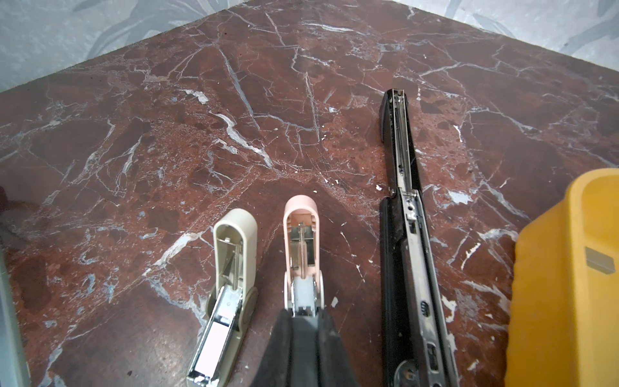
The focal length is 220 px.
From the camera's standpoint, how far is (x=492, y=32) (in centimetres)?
39.4

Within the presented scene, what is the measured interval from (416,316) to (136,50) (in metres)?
0.528

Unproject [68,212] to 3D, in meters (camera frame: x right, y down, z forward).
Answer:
(-0.228, 0.015, 0.214)

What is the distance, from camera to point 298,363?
73 millimetres

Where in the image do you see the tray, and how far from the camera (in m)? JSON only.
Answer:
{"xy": [549, 285], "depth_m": 0.129}

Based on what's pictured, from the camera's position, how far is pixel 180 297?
0.172 meters

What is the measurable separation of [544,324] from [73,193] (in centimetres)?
39.2

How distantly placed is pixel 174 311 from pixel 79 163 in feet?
0.682

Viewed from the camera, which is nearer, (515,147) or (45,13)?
(515,147)

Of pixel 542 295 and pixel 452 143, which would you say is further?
pixel 452 143

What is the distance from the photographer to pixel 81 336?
0.522 feet

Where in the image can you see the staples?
[599, 262]

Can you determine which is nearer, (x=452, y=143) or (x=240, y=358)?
(x=240, y=358)

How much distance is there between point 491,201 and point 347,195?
0.460 ft

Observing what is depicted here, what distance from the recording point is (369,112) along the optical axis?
28.4 cm

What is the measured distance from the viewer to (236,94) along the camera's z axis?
30.8cm

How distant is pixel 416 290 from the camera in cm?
14.3

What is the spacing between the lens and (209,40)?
392 millimetres

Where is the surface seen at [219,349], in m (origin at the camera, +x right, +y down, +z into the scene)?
(-0.052, 0.092, 0.139)
